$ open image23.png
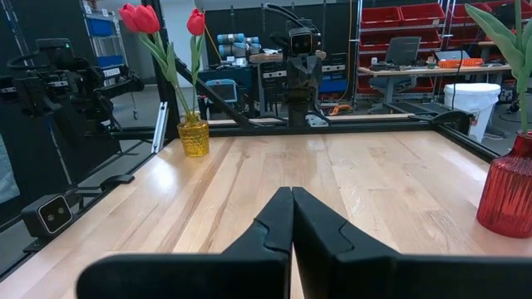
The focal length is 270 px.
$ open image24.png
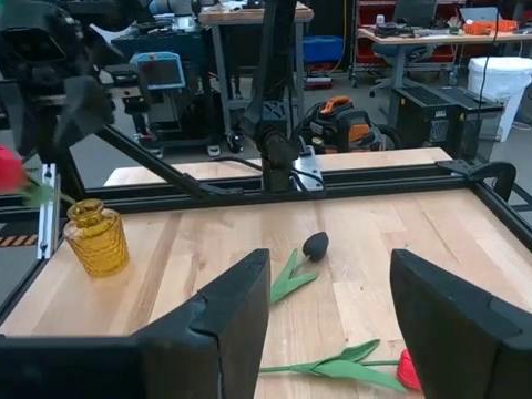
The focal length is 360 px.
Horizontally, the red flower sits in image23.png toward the left.
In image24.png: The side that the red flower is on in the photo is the right.
